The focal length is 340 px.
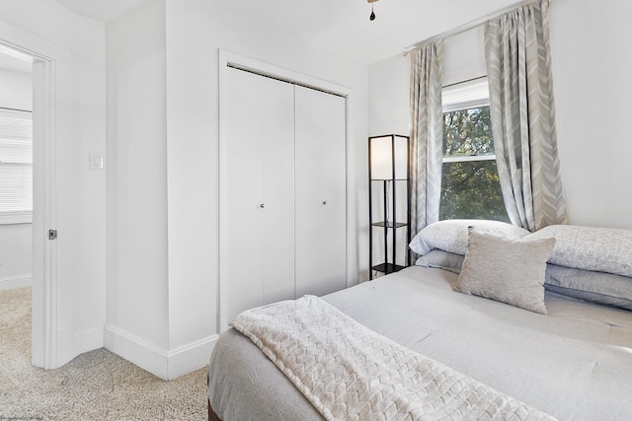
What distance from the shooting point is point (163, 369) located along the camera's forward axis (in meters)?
2.13

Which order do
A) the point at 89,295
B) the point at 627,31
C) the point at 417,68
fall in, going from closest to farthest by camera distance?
the point at 627,31
the point at 89,295
the point at 417,68

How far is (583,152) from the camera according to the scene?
2203mm

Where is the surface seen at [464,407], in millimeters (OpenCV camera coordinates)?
(377, 502, 866)

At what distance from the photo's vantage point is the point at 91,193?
2496 millimetres

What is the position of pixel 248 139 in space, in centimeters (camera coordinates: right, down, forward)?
(-50, -52, 251)

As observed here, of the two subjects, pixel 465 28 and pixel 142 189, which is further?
pixel 465 28

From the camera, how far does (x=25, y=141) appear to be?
4.07 meters

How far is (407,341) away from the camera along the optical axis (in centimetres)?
135

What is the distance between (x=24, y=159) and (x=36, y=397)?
3.32 m

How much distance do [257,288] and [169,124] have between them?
4.32 feet

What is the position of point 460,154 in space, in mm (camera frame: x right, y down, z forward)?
(1234, -480, 2906)

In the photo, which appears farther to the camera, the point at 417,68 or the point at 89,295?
the point at 417,68

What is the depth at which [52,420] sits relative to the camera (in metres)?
1.75

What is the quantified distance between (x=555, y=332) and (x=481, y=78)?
204cm

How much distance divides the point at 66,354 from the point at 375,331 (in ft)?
7.26

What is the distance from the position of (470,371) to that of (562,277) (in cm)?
113

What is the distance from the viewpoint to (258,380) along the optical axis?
1.12m

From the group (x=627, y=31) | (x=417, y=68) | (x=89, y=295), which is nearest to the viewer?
(x=627, y=31)

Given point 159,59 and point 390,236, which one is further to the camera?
point 390,236

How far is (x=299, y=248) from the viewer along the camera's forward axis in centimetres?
292

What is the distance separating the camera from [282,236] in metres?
2.78

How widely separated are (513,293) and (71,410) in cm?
241
